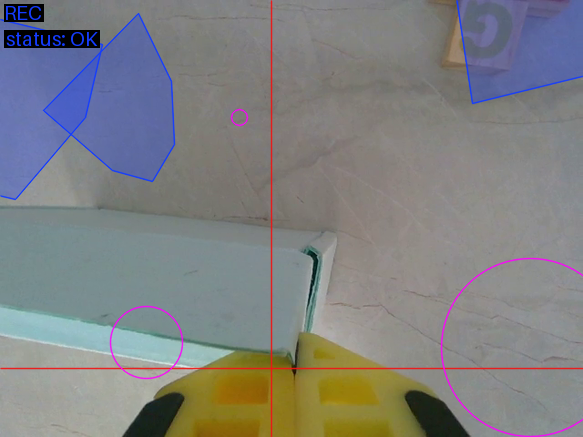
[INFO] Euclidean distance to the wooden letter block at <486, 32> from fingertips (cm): 16.9
